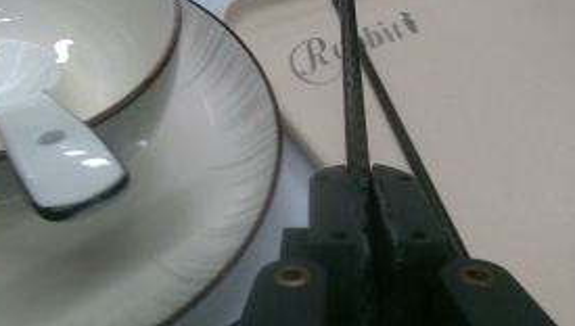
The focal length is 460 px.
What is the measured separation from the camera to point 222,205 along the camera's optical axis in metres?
0.178

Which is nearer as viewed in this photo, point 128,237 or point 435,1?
point 128,237

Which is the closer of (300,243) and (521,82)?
(300,243)

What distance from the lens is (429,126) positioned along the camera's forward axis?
0.240 meters

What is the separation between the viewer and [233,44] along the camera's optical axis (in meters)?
0.204

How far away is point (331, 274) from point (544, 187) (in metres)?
0.201

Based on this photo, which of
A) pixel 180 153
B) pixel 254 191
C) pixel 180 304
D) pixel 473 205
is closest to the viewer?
pixel 180 304

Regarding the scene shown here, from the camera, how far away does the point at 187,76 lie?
0.213 m

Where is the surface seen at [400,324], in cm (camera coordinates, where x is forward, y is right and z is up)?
(7.7, 2.0, -2.8)

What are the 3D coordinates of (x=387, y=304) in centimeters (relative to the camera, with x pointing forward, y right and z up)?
(8.0, 1.8, -2.5)

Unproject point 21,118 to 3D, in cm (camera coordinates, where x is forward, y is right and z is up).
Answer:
(10.8, -6.1, 1.0)

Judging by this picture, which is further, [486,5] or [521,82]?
[486,5]

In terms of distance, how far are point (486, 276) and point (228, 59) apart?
16.0 cm

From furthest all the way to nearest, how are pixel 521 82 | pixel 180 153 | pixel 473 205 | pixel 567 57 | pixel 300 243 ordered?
1. pixel 567 57
2. pixel 521 82
3. pixel 473 205
4. pixel 180 153
5. pixel 300 243

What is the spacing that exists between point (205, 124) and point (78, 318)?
9.1 cm

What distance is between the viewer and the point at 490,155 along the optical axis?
0.775 feet

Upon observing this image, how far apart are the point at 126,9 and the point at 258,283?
0.429ft

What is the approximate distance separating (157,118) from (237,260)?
0.052m

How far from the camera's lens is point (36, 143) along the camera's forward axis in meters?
0.098

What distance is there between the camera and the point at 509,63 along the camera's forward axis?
28.4cm

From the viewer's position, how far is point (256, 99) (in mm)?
193

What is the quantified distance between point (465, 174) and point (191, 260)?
0.467ft

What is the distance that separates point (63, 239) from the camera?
0.552ft
